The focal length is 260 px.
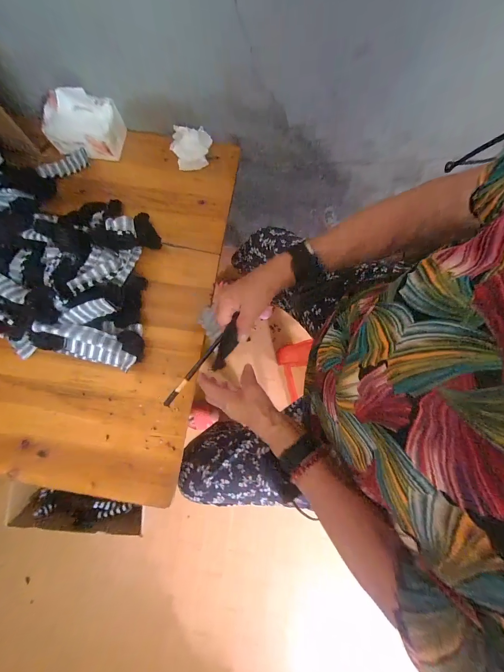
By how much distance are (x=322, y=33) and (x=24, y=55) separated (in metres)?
0.53

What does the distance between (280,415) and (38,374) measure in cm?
46.0

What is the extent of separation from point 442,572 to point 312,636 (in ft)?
3.67

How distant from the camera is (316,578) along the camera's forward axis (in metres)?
0.91

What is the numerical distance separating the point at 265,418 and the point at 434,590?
220 millimetres

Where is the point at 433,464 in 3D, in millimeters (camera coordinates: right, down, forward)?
(131, 93, 190)

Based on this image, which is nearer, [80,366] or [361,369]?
[361,369]

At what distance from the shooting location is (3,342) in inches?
19.46

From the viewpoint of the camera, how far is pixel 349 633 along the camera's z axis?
96.0 cm

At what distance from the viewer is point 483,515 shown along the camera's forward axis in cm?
15.3

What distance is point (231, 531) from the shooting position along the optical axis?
3.022 ft

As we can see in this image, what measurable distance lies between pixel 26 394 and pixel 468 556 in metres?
0.64

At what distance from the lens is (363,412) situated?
269 mm

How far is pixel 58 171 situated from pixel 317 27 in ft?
1.79

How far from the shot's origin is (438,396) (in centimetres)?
19.8

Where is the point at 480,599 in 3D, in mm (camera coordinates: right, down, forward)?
(135, 156, 156)

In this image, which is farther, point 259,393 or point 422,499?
point 259,393

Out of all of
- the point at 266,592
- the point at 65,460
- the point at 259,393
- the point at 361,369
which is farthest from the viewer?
the point at 266,592

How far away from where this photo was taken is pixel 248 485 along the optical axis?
0.45 m

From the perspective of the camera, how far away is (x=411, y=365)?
0.749ft

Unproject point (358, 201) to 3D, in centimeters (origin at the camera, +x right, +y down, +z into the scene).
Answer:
(27.5, -34.9, 68.2)

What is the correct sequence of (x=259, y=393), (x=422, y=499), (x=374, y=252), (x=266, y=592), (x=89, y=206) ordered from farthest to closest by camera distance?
(x=266, y=592), (x=89, y=206), (x=259, y=393), (x=374, y=252), (x=422, y=499)

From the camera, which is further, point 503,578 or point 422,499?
point 422,499
